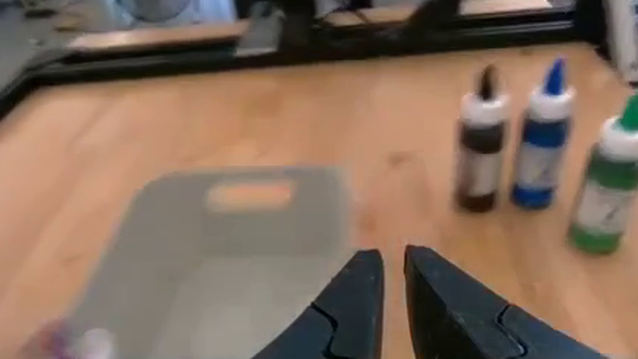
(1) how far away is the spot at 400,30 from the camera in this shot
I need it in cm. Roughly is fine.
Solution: It's about 61 centimetres away.
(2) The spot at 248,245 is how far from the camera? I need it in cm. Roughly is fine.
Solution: Roughly 35 centimetres.
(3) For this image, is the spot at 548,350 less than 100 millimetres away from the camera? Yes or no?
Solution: yes
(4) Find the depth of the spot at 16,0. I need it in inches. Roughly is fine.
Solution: That's 159 inches.
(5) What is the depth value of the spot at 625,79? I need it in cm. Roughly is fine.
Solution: It's 50 centimetres away.
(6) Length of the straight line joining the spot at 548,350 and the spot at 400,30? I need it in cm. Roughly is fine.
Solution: Looks like 60 centimetres.
